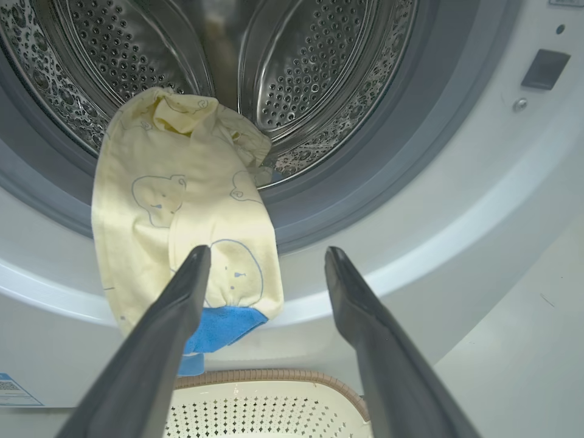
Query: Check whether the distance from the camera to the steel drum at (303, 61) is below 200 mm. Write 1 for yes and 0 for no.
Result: 0
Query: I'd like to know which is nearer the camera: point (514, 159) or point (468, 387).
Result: point (514, 159)
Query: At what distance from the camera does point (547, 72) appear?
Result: 184 mm
